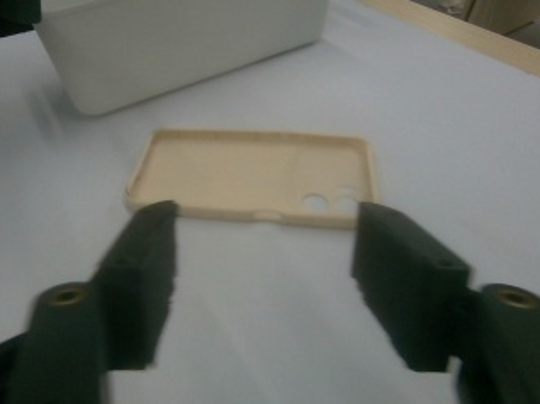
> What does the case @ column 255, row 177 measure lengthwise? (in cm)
17.0 centimetres end to end.
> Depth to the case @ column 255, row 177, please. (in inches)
10.5 inches from the camera.
